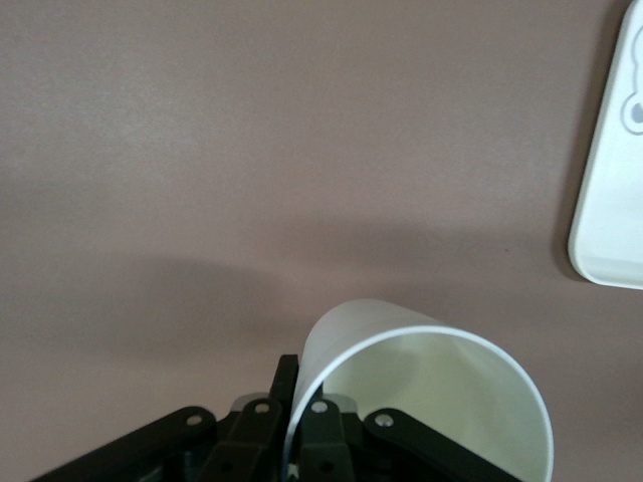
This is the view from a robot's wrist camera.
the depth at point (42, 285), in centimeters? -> 25.4 cm
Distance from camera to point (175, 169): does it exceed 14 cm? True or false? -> true
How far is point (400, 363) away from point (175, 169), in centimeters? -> 18.4 cm
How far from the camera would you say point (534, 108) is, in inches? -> 11.1 in
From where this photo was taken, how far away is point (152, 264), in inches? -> 10.3 in
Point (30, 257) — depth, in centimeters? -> 25.0 cm
